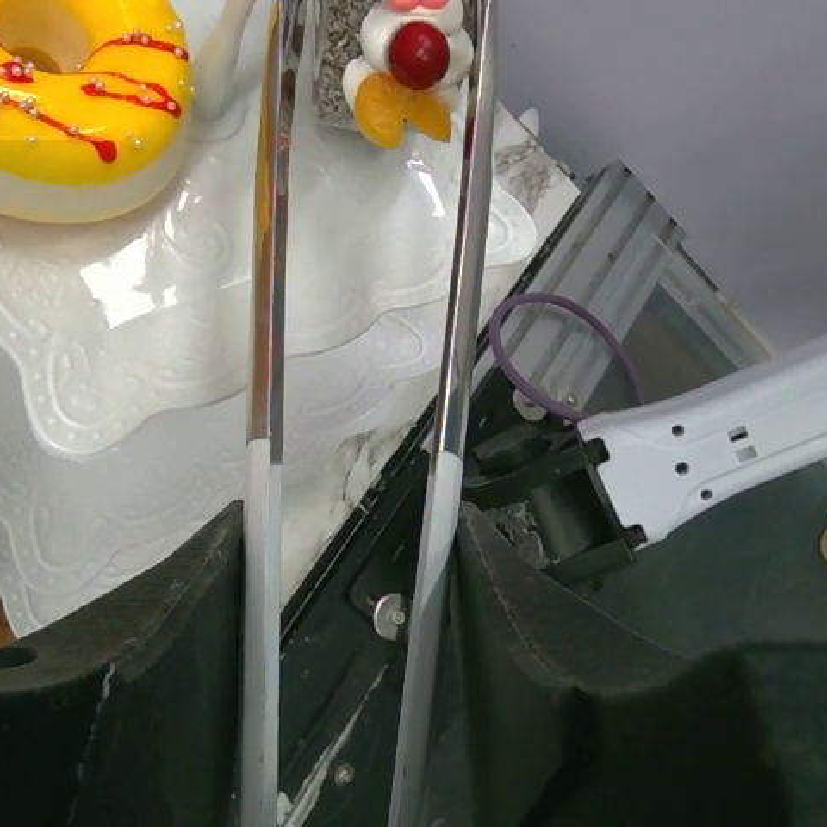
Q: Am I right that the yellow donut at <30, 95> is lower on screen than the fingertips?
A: No.
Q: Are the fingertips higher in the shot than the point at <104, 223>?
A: No.
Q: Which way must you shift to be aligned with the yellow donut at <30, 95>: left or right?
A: It's left for the yellow donut at <30, 95>.
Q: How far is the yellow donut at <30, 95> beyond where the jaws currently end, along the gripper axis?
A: Around 5.7 centimetres forward.
